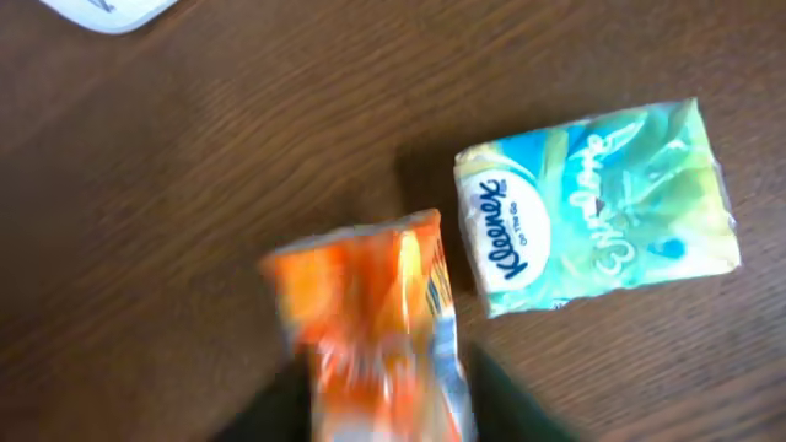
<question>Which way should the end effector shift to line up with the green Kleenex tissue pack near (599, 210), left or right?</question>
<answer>Right.</answer>
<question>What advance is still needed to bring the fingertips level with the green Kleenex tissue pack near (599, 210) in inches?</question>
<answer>1.5 inches.</answer>
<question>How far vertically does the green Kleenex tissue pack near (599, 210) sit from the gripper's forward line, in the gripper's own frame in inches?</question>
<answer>Up: 0.9 inches.</answer>
